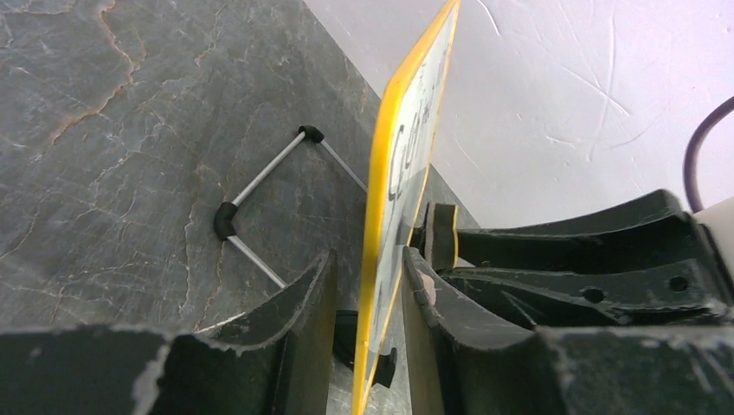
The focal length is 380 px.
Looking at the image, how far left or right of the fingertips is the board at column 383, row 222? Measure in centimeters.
Right 0.6 centimetres.
